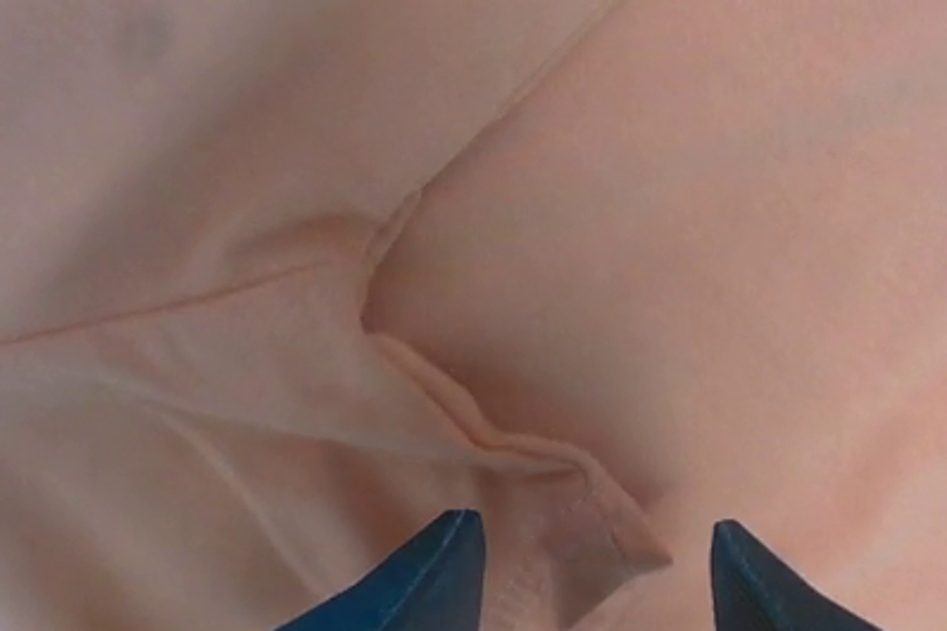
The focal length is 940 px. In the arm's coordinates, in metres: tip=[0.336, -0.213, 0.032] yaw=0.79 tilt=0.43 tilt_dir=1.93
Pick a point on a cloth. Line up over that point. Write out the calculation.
Cloth: at (883, 205)
Spot straight below the gripper: (573, 486)
Offset right in the image ≈ 0.050 m
Offset up in the image ≈ 0.048 m
Image right, in the arm's axes = (cos(yaw), sin(yaw)) = (cos(0.79), sin(0.79)) = (0.704, 0.710)
Image up, in the arm's axes = (-sin(yaw), cos(yaw)) = (-0.710, 0.704)
Move = offset right × image right + offset up × image up = 0.050 × (0.704, 0.710) + 0.048 × (-0.710, 0.704) = (0.001, 0.069) m
Target = tip + move = (0.336, -0.213) + (0.001, 0.069) = (0.337, -0.144) m
Length of the move = √(0.001² + 0.069²) = 0.069 m
Lined up before the move (within 0.02 m)? 0.069 ≥ 0.02, so no
